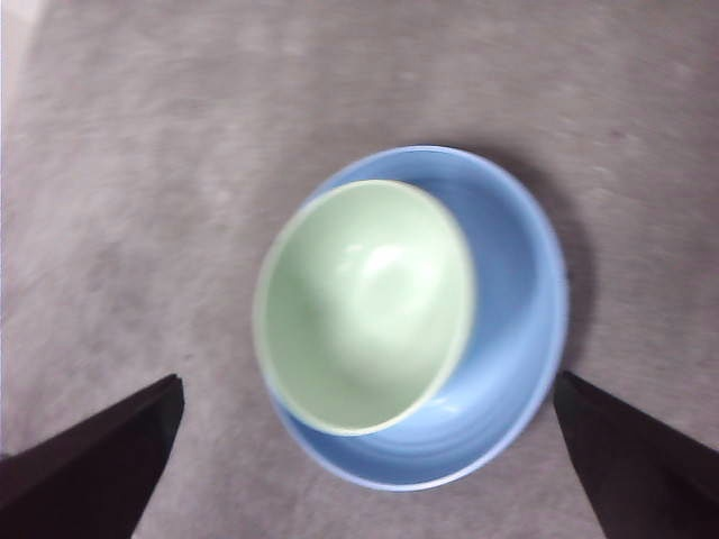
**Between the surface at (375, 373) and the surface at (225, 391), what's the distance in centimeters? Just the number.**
14

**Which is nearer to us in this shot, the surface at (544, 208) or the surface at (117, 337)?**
surface at (544, 208)

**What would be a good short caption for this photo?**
Green bowl resting inside a blue one

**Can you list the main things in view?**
Pale green bowl, blue bowl, dark gripper fingers, grey surface

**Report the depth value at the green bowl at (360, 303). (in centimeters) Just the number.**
34

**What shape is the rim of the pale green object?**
Round

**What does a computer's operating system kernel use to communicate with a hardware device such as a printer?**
A device driver

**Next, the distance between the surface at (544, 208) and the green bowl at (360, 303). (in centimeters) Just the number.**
13

